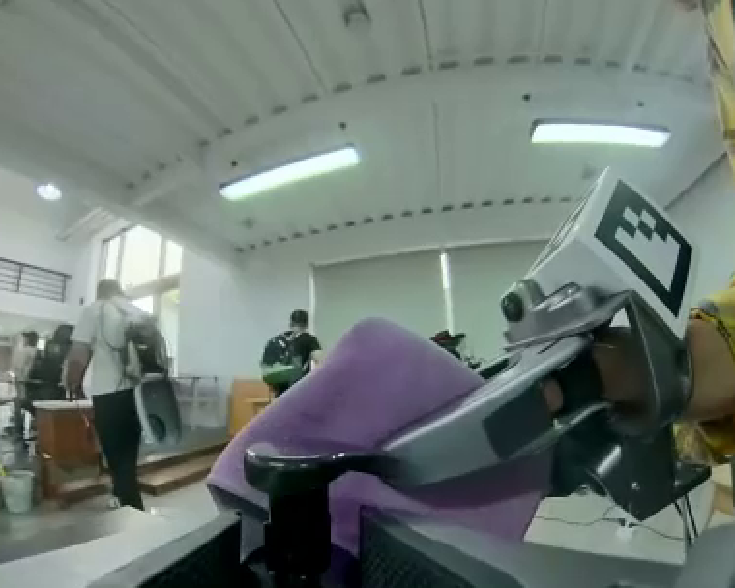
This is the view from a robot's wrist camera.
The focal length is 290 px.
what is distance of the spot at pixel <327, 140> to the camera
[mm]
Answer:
2544 mm.
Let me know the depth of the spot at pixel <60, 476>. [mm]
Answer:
1115 mm or so.
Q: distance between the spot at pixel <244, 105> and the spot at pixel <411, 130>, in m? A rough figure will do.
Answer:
~1.35 m
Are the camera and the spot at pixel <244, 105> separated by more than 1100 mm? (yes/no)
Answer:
yes
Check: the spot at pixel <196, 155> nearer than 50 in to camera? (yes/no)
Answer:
no
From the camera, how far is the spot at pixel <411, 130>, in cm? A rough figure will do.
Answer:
That's 254 cm.
